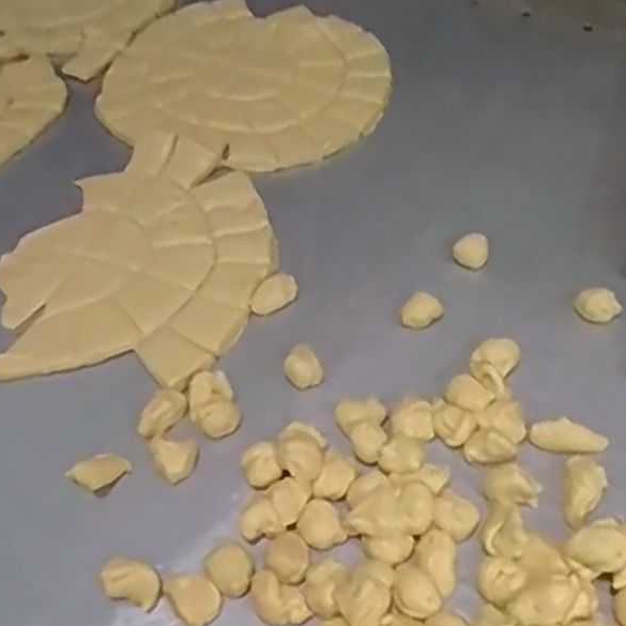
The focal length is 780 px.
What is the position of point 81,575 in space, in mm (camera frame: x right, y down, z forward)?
(-150, 170, 504)

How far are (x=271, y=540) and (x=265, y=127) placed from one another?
1.486 feet

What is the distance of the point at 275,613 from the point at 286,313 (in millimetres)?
247

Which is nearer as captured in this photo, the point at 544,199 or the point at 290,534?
the point at 290,534

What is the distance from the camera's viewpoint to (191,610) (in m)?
0.468

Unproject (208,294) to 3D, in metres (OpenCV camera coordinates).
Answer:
(-0.087, -0.015, 0.653)

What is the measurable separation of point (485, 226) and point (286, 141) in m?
0.224

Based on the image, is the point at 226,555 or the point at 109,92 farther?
the point at 109,92

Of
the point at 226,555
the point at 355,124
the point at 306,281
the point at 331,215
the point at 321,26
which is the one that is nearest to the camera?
the point at 226,555

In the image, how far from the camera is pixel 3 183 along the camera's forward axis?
0.783 meters

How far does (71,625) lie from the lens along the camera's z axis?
48.0 centimetres

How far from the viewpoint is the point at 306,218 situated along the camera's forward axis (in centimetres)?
72.0

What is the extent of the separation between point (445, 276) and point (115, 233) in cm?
30.2

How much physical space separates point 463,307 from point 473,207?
0.121 m

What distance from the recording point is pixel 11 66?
3.044 ft

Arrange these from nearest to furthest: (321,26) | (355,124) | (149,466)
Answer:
(149,466) → (355,124) → (321,26)

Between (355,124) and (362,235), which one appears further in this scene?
(355,124)

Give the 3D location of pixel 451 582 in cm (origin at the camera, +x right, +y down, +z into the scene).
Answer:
(8.5, 16.6, 47.6)

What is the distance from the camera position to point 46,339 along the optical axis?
0.628 meters

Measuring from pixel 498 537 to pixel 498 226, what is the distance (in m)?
0.306

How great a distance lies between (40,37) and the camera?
0.953m

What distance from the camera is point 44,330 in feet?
2.087

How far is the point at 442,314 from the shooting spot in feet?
2.077
